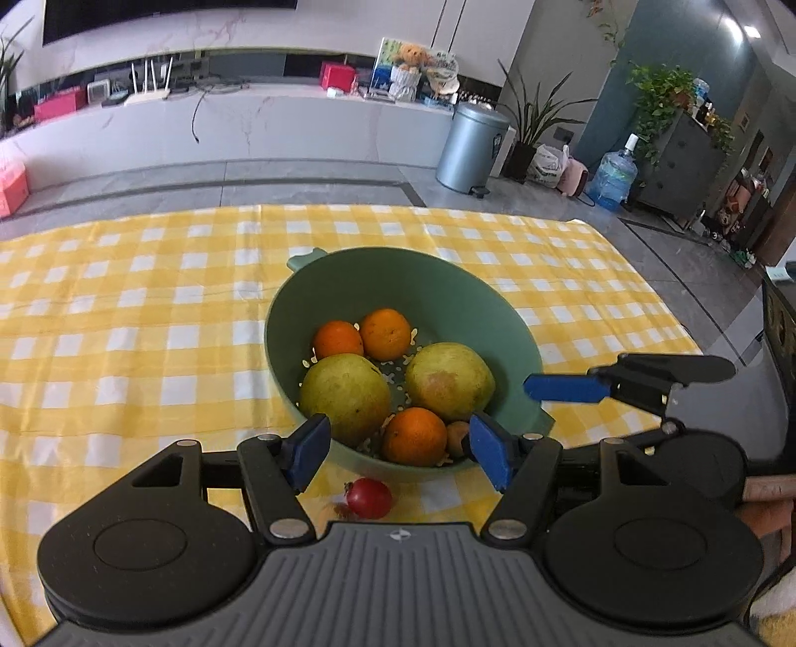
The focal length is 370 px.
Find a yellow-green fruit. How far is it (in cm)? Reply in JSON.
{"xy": [344, 387], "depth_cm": 23.4}
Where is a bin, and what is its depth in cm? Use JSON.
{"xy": [479, 131], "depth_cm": 139.4}
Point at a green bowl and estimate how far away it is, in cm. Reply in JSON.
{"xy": [448, 304], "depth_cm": 32.8}
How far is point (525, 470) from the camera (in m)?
0.083
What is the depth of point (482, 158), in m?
1.483
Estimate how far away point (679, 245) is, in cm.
233.3
